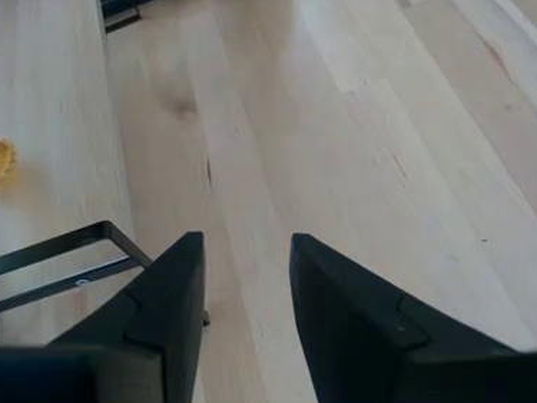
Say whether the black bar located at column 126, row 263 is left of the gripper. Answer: yep
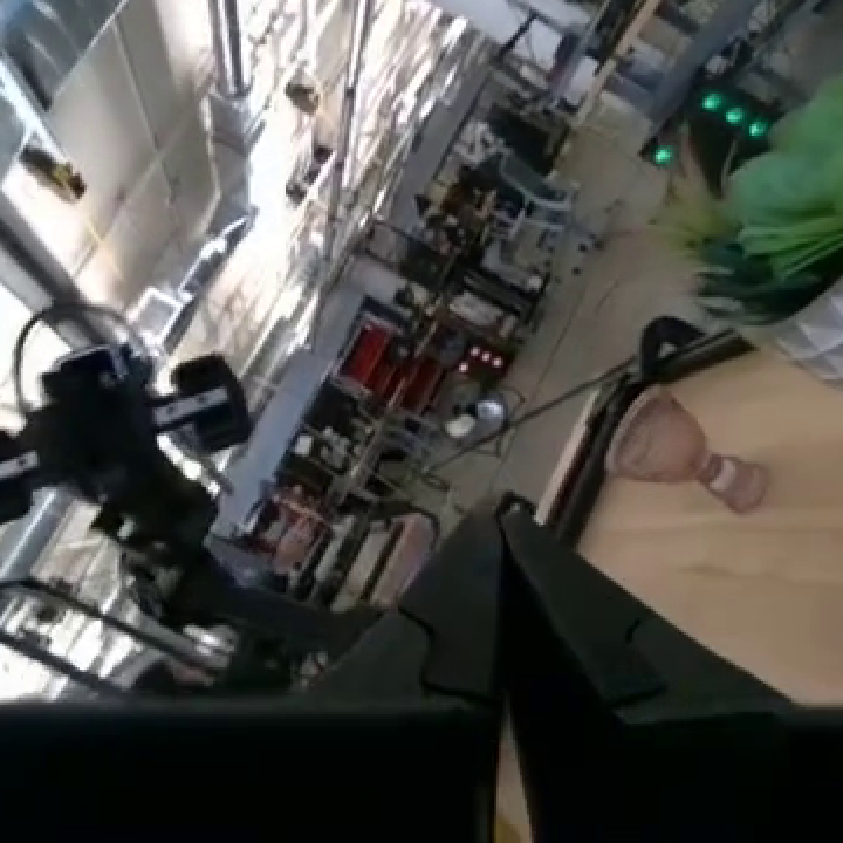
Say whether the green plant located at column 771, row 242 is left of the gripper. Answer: nope
